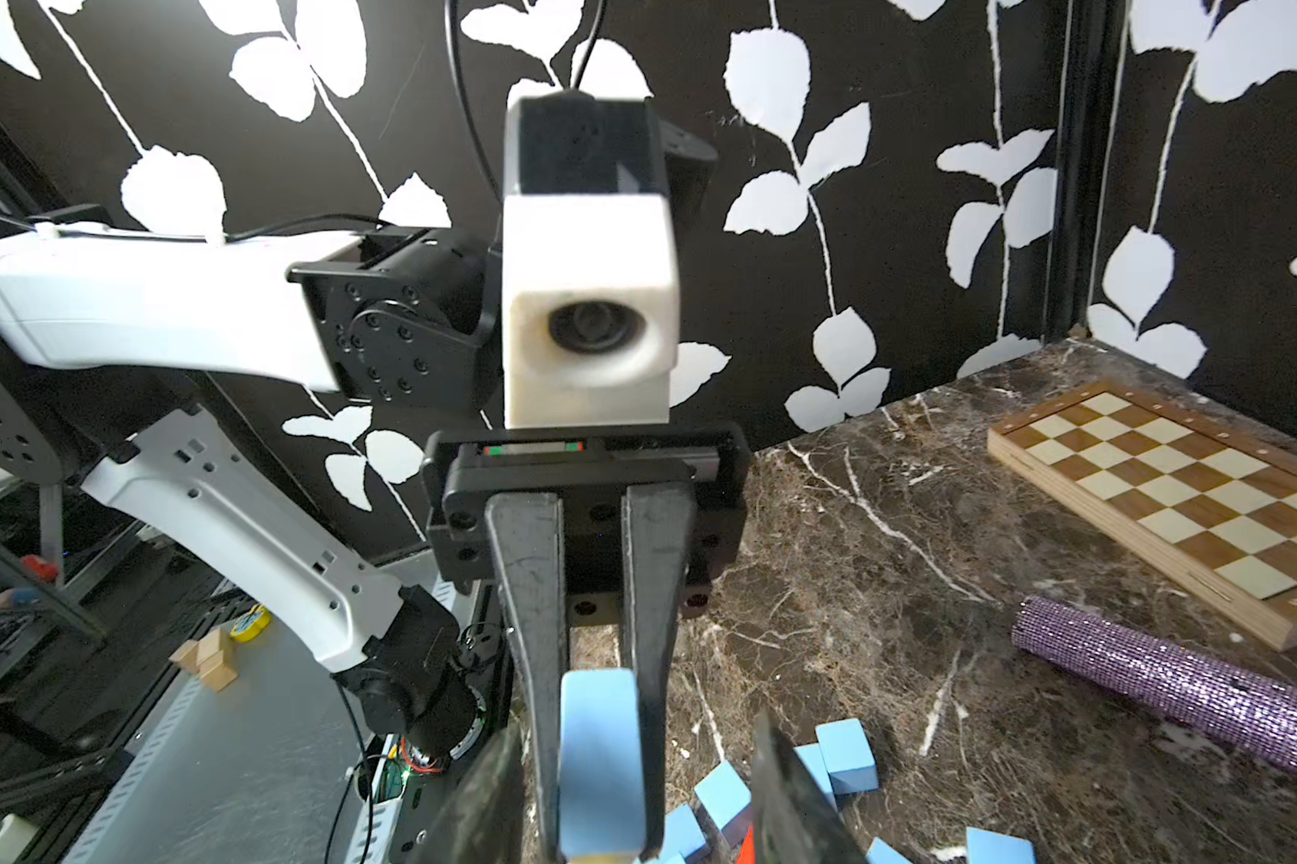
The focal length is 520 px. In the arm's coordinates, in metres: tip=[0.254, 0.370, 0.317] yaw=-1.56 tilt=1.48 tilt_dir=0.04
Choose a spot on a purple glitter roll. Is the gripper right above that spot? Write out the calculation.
Purple glitter roll: pixel (1204, 692)
Going straight down, the gripper lands at: (653, 798)
Error right in the image ≈ 0.263 m
Error up in the image ≈ 0.130 m
Image right, in the arm's axes = (cos(yaw), sin(yaw)) = (cos(-1.56), sin(-1.56)) = (0.011, -1.000)
Image up, in the arm's axes = (-sin(yaw), cos(yaw)) = (1.000, 0.011)
Move = error right · image right + error up · image up = 0.263 · (0.011, -1.000) + 0.130 · (1.000, 0.011) = (0.133, -0.262) m
Target = tip + move = (0.254, 0.370) + (0.133, -0.262) = (0.387, 0.108) m
Distance to move = √(0.133² + (-0.262)²) = 0.294 m
Lined up (within 0.02 m)? 0.294 ≥ 0.02, so no
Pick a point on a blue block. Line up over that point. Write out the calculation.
Blue block: pixel (598, 765)
Going straight down, the gripper lands at: (653, 798)
Error right in the image ≈ -0.010 m
Error up in the image ≈ 0.005 m
Image right, in the arm's axes = (cos(yaw), sin(yaw)) = (cos(-1.56), sin(-1.56)) = (0.011, -1.000)
Image up, in the arm's axes = (-sin(yaw), cos(yaw)) = (1.000, 0.011)
Move = error right · image right + error up · image up = -0.010 · (0.011, -1.000) + 0.005 · (1.000, 0.011) = (0.005, 0.010) m
Target = tip + move = (0.254, 0.370) + (0.005, 0.010) = (0.259, 0.380) m
Distance to move = √(0.005² + 0.010²) = 0.011 m
Already lined up (within 0.02 m)? 0.011 < 0.02, so yes
